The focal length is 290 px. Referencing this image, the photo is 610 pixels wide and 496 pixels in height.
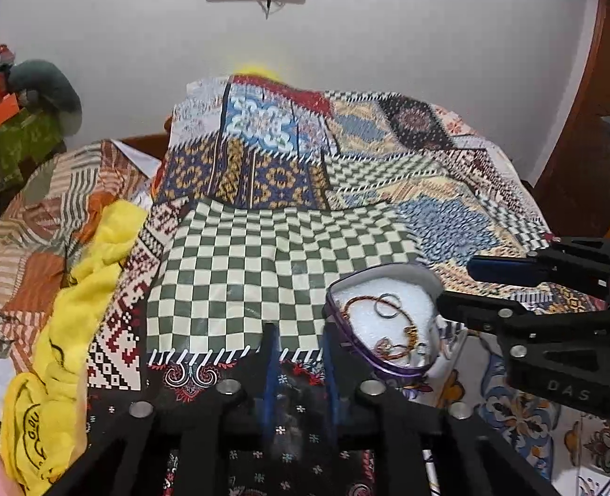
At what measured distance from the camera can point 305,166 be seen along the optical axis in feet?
1.420

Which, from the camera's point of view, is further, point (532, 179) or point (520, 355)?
point (532, 179)

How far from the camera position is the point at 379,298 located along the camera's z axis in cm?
23.0

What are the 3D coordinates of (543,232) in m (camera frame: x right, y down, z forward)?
(0.399, -0.031, 0.360)

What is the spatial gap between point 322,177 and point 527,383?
0.391 meters

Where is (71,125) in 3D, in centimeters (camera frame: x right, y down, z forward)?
(-120.8, -65.7, 102.5)

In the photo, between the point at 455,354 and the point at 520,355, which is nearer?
the point at 520,355

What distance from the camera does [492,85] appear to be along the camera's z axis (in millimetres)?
1192

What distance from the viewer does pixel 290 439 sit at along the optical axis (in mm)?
156

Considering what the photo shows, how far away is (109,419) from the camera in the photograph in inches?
6.43

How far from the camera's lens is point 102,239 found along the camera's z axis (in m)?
0.339

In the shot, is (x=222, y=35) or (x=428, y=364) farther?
(x=222, y=35)

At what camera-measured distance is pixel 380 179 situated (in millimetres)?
425

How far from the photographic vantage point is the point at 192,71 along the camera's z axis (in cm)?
103.8

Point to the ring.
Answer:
(387,307)

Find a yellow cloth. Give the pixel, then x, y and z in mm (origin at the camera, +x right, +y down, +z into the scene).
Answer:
(67, 314), at (-264, 71, 234)

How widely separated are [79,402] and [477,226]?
1.552 feet

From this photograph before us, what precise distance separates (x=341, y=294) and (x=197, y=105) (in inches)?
16.53

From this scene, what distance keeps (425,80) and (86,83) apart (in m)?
1.668
